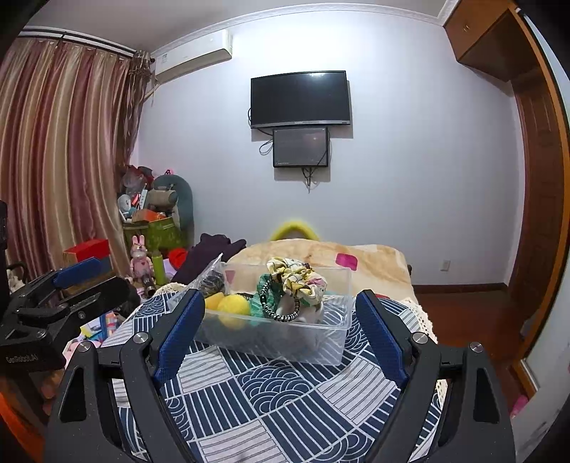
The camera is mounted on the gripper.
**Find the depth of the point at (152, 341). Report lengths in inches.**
2.6 in

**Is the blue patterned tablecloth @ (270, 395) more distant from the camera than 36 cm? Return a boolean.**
false

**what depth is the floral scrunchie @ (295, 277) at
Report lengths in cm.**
25.5 cm

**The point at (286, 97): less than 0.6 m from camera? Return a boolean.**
false

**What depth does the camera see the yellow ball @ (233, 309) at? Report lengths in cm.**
26.9 cm

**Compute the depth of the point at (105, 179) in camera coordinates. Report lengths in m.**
1.375 m

